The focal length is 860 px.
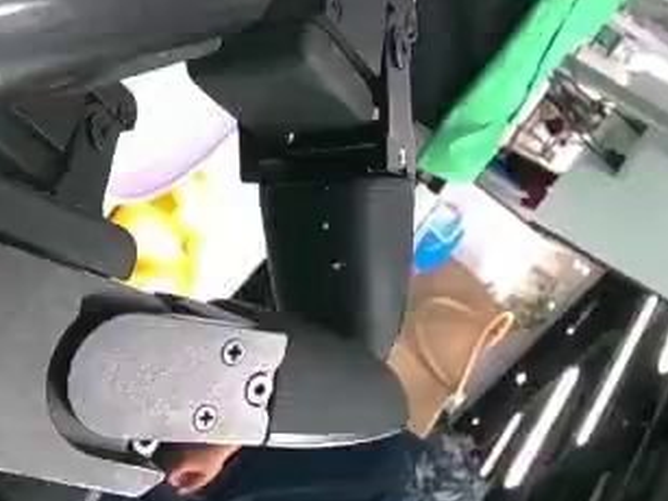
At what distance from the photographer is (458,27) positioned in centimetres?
93.3

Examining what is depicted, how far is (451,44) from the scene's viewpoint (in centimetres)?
95.2

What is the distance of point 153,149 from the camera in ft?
1.336

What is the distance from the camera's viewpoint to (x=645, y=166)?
151.6 cm

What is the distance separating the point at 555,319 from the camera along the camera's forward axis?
5.111 meters

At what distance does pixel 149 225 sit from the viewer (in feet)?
1.496

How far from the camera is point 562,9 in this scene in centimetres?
89.0

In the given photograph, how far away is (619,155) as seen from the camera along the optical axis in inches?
59.89
